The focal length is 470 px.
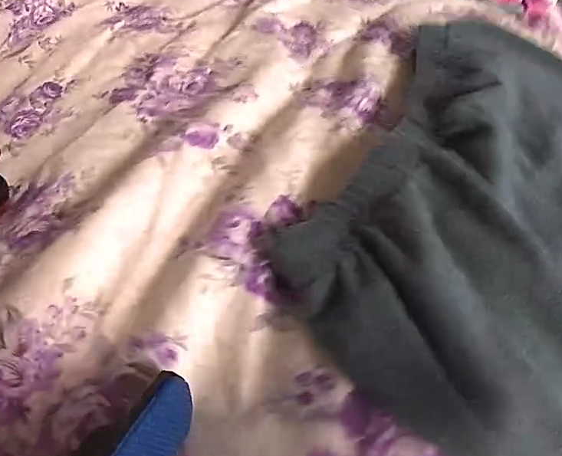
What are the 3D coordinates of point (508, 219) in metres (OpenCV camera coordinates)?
(0.073, -0.003, 0.140)

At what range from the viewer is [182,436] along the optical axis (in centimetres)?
10.3

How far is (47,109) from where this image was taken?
0.212m

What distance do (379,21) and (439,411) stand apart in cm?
28.3

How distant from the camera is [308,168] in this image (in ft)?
0.614

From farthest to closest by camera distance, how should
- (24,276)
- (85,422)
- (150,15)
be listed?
(150,15)
(24,276)
(85,422)

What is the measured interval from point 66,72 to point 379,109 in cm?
17.0

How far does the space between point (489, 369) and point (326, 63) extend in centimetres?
19.8

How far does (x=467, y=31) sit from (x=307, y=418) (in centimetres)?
26.4

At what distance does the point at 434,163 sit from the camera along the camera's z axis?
162 mm

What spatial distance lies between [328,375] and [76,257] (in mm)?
84

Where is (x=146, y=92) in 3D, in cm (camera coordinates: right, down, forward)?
(-6.7, -6.5, 21.6)

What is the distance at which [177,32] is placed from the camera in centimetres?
26.7

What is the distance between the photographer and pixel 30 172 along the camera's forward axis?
184mm

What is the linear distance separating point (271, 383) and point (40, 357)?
6.8 centimetres

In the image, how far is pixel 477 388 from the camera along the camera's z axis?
11.1 cm

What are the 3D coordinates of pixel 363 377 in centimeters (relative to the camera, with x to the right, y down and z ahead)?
(2.1, 3.9, 11.8)

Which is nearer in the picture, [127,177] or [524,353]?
[524,353]

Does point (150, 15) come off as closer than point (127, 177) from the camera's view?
No

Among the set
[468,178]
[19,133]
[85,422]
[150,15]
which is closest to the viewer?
[85,422]

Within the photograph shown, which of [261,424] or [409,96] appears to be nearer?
[261,424]

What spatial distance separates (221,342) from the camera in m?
0.131

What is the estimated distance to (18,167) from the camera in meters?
0.186
